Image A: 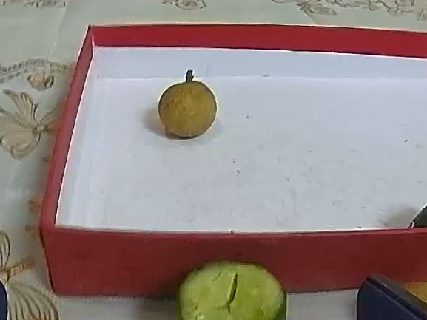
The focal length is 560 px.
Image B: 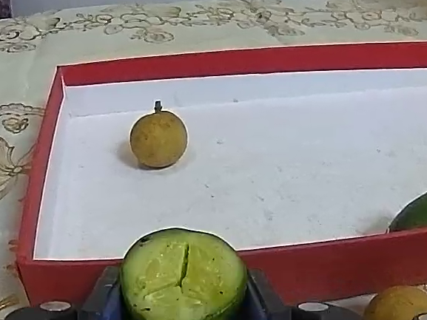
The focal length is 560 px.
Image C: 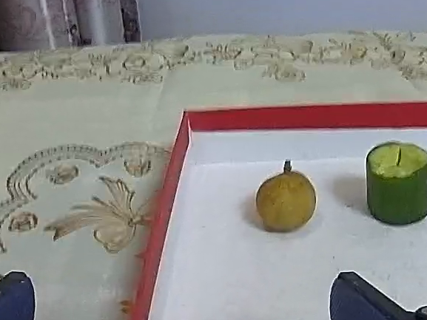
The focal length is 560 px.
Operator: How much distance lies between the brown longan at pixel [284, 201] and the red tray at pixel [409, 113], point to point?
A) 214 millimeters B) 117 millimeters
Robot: B
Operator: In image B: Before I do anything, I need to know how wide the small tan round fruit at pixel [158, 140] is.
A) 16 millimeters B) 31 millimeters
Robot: B
